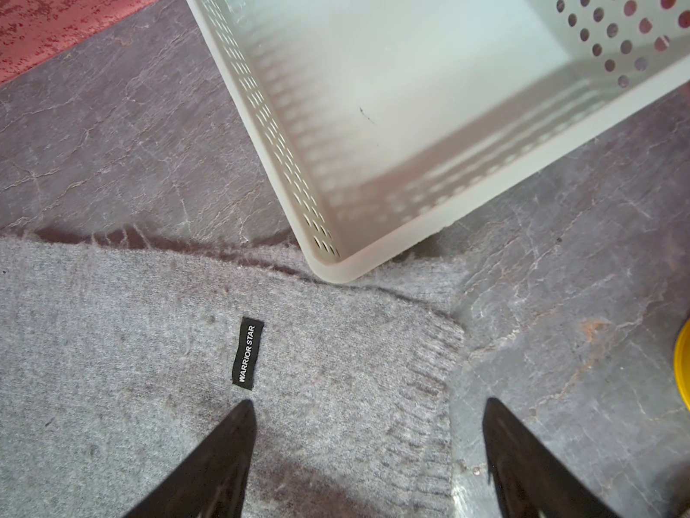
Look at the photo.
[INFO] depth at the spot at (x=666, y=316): 187 millimeters
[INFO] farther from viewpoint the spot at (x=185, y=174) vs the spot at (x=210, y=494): the spot at (x=185, y=174)
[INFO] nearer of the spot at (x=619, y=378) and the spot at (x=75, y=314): the spot at (x=619, y=378)
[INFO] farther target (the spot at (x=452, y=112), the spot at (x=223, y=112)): the spot at (x=223, y=112)
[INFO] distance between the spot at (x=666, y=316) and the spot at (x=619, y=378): 52 millimeters
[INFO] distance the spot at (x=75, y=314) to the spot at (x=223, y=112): 223 millimeters
